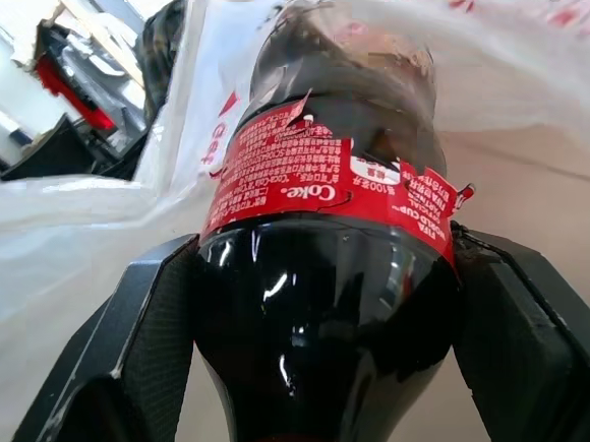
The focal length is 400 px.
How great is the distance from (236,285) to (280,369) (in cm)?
1.7

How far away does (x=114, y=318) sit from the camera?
6.4 cm

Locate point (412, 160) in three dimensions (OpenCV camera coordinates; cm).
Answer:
(2.4, -1.3, 8.4)

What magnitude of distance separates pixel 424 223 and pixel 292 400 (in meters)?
0.041

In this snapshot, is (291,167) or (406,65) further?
(406,65)

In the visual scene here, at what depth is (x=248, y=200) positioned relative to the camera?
0.078 meters

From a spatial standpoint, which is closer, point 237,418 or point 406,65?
point 237,418

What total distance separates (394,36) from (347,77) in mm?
33

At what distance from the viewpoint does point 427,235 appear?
0.253 ft

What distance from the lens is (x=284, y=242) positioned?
7.1 cm

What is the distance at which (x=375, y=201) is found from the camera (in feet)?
0.244

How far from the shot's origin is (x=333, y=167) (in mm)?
76

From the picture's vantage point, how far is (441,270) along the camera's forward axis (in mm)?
77

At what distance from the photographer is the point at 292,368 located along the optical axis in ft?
0.227

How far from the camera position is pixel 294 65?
0.344 feet

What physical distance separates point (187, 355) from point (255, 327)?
0.020 m

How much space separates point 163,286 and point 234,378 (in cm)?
2.2

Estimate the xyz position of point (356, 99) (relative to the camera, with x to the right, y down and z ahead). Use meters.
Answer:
(0.013, -0.027, 0.088)

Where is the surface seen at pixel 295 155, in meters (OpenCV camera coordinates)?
(0.000, -0.013, 0.079)

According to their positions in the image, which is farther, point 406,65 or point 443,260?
point 406,65

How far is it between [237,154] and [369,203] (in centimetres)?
3.4
